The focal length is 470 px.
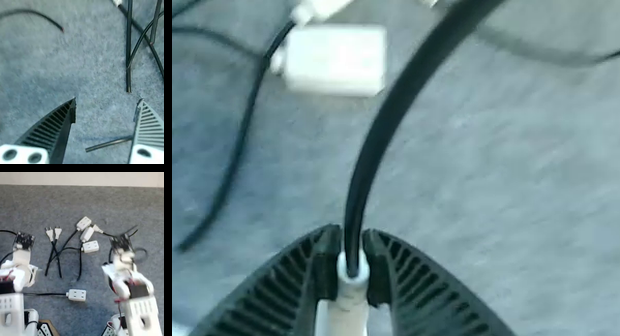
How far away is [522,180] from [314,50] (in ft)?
0.40

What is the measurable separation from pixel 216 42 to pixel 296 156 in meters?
0.07

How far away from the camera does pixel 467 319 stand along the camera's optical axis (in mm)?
94

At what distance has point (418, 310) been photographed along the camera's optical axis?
9.7 cm

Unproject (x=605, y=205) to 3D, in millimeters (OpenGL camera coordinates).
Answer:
(104, -18, -242)

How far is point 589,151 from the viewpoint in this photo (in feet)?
0.81

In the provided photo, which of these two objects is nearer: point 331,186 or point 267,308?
point 267,308

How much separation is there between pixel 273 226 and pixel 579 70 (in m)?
0.18

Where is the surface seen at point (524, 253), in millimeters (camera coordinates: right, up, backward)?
(62, -41, -234)

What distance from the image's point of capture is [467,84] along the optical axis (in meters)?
0.24

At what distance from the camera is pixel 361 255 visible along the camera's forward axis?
0.12 metres

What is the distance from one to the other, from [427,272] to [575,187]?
0.16m

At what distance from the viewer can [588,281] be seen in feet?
0.77

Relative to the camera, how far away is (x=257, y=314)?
9.4cm

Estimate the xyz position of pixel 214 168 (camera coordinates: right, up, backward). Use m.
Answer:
(-0.088, -0.001, -0.225)

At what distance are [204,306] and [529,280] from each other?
152mm

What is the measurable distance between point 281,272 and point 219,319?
0.71 inches

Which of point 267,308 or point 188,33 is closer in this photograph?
point 267,308

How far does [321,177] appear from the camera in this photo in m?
0.23

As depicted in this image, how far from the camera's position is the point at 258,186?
226 millimetres

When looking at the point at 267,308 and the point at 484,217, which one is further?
the point at 484,217
